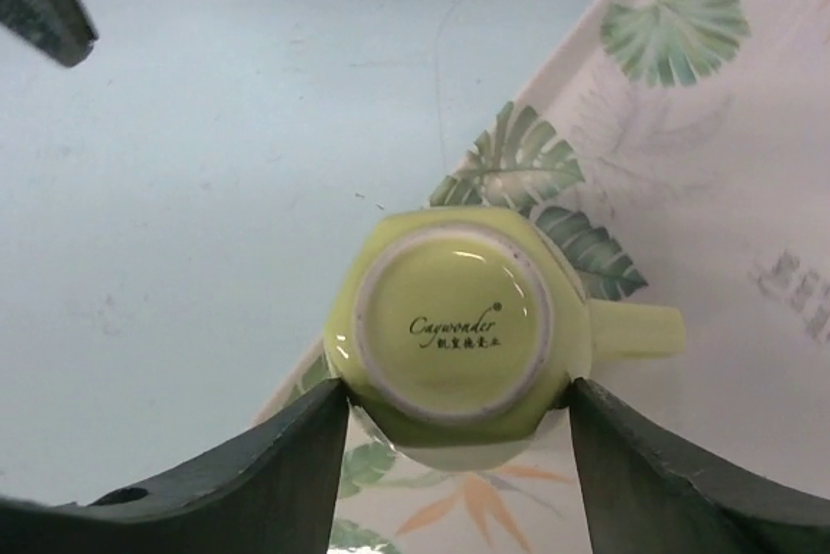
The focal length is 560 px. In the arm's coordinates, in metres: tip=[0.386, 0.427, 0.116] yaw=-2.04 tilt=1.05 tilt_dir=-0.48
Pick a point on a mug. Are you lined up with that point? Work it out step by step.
Mug: pixel (463, 324)
Where the gripper would land if lowered straight down: (458, 392)
Gap right in the picture: about 0.001 m
Gap up in the picture: about 0.015 m
Picture right, in the arm's axes = (cos(yaw), sin(yaw)) = (cos(-2.04), sin(-2.04)) = (-0.452, -0.892)
Picture up, in the arm's axes = (-sin(yaw), cos(yaw)) = (0.892, -0.452)
Move = gap right * picture right + gap up * picture up = 0.001 * (-0.452, -0.892) + 0.015 * (0.892, -0.452) = (0.013, -0.008) m
Target = tip + move = (0.386, 0.427) + (0.013, -0.008) = (0.399, 0.419) m
Length of the move = sqrt(0.013^2 + (-0.008)^2) = 0.015 m
Lined up (within 0.02 m)? 0.015 < 0.02, so yes
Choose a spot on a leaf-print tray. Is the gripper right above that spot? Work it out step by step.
Leaf-print tray: pixel (709, 146)
Where the gripper would land if lowered straight down: (458, 392)
Gap right in the picture: about 0.115 m
Gap up in the picture: about 0.114 m
Picture right, in the arm's axes = (cos(yaw), sin(yaw)) = (cos(-2.04), sin(-2.04)) = (-0.452, -0.892)
Picture up, in the arm's axes = (-sin(yaw), cos(yaw)) = (0.892, -0.452)
Move = gap right * picture right + gap up * picture up = 0.115 * (-0.452, -0.892) + 0.114 * (0.892, -0.452) = (0.050, -0.154) m
Target = tip + move = (0.386, 0.427) + (0.050, -0.154) = (0.436, 0.273) m
Length of the move = sqrt(0.050^2 + (-0.154)^2) = 0.162 m
Lined up (within 0.02 m)? 0.162 >= 0.02, so no
